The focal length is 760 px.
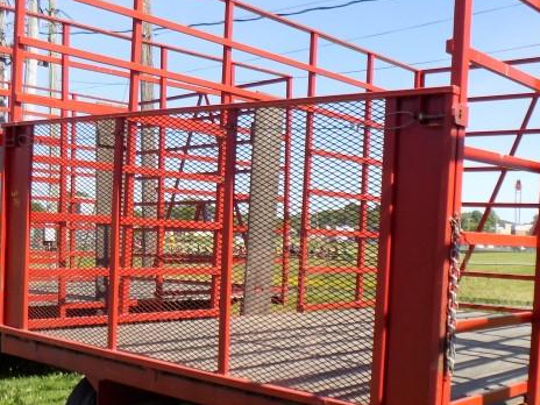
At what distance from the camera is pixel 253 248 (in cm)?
591

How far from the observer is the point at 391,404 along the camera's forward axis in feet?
9.95

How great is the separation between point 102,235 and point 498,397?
3135 millimetres

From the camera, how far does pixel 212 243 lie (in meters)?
4.64

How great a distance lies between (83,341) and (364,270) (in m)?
2.05

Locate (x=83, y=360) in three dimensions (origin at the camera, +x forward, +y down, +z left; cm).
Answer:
(436, 92, 109)

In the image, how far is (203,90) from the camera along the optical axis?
6.85 m

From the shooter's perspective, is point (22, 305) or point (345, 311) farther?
point (345, 311)

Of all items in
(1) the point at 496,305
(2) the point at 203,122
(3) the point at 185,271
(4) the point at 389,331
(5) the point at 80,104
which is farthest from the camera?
(1) the point at 496,305

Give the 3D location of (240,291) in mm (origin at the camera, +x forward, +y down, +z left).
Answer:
(5982, 711, 237)

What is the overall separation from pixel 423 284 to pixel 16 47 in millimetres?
3409

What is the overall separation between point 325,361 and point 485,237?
1353 millimetres

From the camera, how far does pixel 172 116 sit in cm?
429

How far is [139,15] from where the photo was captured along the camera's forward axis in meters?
6.04

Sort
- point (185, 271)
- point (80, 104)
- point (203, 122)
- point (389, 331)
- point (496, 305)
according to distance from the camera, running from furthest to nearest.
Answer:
point (496, 305) → point (80, 104) → point (185, 271) → point (203, 122) → point (389, 331)

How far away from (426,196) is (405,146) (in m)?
0.22

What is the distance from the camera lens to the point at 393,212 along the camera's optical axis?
307 centimetres

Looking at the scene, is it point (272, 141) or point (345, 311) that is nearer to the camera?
point (272, 141)

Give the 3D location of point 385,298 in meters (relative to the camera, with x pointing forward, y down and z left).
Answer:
(3.07, 0.39, -0.47)

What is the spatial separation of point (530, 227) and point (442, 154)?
138 inches

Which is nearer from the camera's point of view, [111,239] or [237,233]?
[111,239]

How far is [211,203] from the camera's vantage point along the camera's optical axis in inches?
212

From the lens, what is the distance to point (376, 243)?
10.4ft
